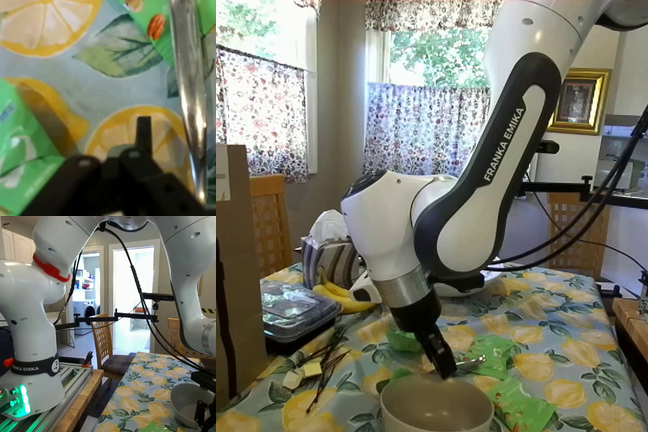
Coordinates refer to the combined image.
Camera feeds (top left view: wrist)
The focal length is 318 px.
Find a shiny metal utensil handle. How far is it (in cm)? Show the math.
Pixel: (189, 72)
Edge pixels: (178, 87), (204, 84)
Size in the image = √((204 − 178)² + (87 − 84)²) = 26 px
Physical size ≈ 1.4 cm
Distance = focal length × physical size / size in the image = 318 × 1.4 / 26 = 17.1 cm
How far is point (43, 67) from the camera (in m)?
0.187
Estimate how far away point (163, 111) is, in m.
0.186
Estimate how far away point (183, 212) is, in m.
0.085
